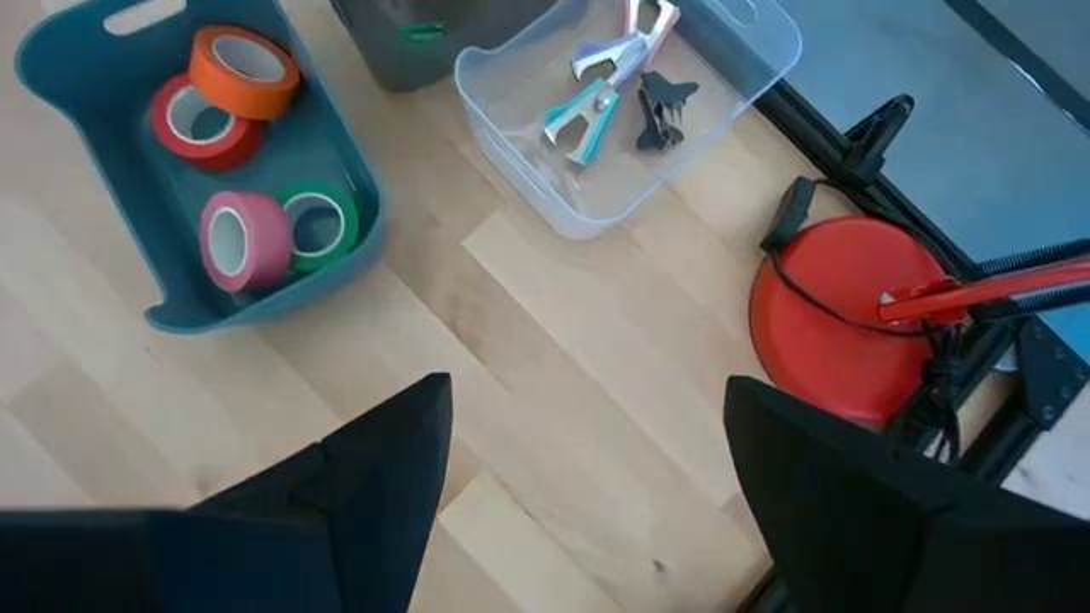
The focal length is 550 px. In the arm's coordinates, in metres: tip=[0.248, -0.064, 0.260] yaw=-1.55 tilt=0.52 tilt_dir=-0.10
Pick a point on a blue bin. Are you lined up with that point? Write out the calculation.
Blue bin: pixel (92, 70)
Spot straight below the gripper: (530, 393)
Gap right in the image: about -0.272 m
Gap up in the image: about 0.193 m
Image right, in the arm's axes = (cos(yaw), sin(yaw)) = (cos(-1.55), sin(-1.55)) = (0.021, -1.000)
Image up, in the arm's axes = (-sin(yaw), cos(yaw)) = (1.000, 0.021)
Move = gap right * image right + gap up * image up = -0.272 * (0.021, -1.000) + 0.193 * (1.000, 0.021) = (0.187, 0.276) m
Target = tip + move = (0.248, -0.064) + (0.187, 0.276) = (0.435, 0.212) m
Length of the move = sqrt(0.187^2 + 0.276^2) = 0.333 m
Lined up (within 0.02 m)? 0.333 >= 0.02, so no
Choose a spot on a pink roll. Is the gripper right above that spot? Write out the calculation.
Pink roll: pixel (244, 220)
Spot straight below the gripper: (530, 393)
Gap right in the image: about -0.176 m
Gap up in the image: about 0.102 m
Image right, in the arm's axes = (cos(yaw), sin(yaw)) = (cos(-1.55), sin(-1.55)) = (0.021, -1.000)
Image up, in the arm's axes = (-sin(yaw), cos(yaw)) = (1.000, 0.021)
Move = gap right * image right + gap up * image up = -0.176 * (0.021, -1.000) + 0.102 * (1.000, 0.021) = (0.098, 0.178) m
Target = tip + move = (0.248, -0.064) + (0.098, 0.178) = (0.346, 0.114) m
Length of the move = sqrt(0.098^2 + 0.178^2) = 0.203 m
Lined up (within 0.02 m)? 0.203 >= 0.02, so no
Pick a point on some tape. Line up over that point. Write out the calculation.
Tape: pixel (244, 74)
Spot straight below the gripper: (530, 393)
Gap right in the image: about -0.192 m
Gap up in the image: about 0.206 m
Image right, in the arm's axes = (cos(yaw), sin(yaw)) = (cos(-1.55), sin(-1.55)) = (0.021, -1.000)
Image up, in the arm's axes = (-sin(yaw), cos(yaw)) = (1.000, 0.021)
Move = gap right * image right + gap up * image up = -0.192 * (0.021, -1.000) + 0.206 * (1.000, 0.021) = (0.202, 0.196) m
Target = tip + move = (0.248, -0.064) + (0.202, 0.196) = (0.450, 0.132) m
Length of the move = sqrt(0.202^2 + 0.196^2) = 0.281 m
Lined up already (within 0.02 m)? 0.281 >= 0.02, so no
